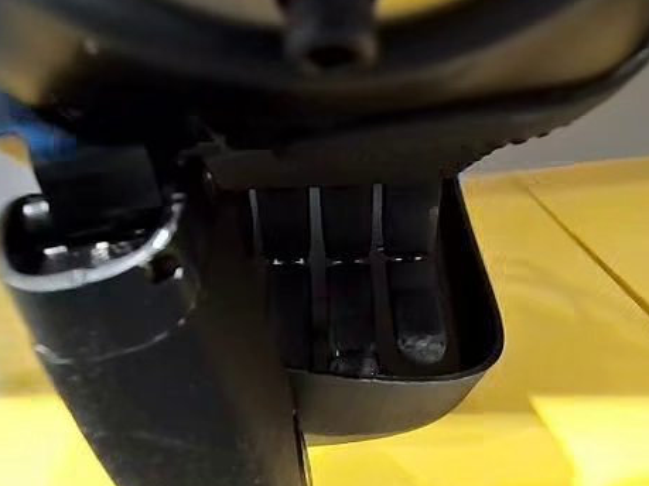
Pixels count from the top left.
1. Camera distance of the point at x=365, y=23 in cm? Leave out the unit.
4.8
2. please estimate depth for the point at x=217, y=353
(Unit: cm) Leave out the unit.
6.4
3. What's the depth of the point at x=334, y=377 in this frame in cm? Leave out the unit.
9.1
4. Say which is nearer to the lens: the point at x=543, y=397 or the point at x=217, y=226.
point at x=217, y=226
